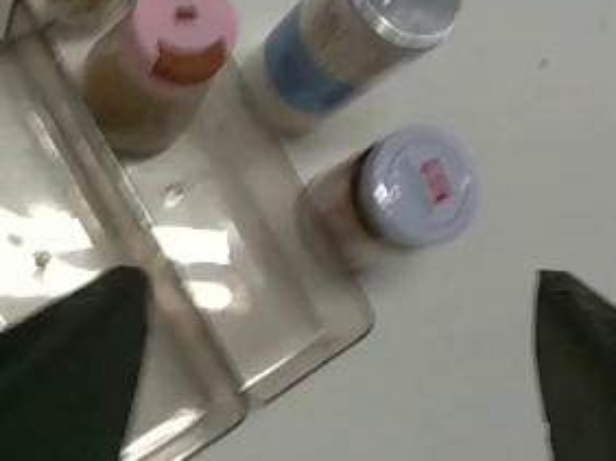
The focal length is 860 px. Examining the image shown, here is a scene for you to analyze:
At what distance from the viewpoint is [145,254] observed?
1.495 feet

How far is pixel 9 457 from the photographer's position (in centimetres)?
9.9

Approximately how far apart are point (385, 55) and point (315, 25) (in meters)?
0.040

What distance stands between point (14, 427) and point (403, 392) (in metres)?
0.421

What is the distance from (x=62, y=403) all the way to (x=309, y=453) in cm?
37.7

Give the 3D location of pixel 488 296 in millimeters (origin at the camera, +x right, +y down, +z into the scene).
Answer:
(114, 41, 540)

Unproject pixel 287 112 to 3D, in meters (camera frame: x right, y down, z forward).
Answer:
(-0.011, -0.065, 0.470)

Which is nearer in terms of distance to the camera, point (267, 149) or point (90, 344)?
point (90, 344)

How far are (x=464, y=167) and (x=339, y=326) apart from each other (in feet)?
0.405

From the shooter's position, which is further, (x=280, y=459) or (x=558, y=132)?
(x=558, y=132)

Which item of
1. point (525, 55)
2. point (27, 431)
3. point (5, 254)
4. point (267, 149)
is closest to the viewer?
point (27, 431)

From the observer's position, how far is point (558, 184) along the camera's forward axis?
0.578 m

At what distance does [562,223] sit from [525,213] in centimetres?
3.2

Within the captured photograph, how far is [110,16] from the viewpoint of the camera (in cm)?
46.0

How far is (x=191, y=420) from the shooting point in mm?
454

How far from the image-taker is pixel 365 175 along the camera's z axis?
1.372 feet

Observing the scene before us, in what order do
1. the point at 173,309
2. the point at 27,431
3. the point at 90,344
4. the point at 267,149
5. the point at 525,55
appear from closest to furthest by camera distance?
the point at 27,431 → the point at 90,344 → the point at 173,309 → the point at 267,149 → the point at 525,55

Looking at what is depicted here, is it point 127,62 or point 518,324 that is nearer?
point 127,62

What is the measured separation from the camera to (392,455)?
0.495 meters

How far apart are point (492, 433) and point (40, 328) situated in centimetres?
45.0

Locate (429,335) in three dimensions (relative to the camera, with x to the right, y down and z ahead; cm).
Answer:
(7.4, 6.3, 51.8)

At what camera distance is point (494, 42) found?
22.72 inches

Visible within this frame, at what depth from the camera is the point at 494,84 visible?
571 millimetres
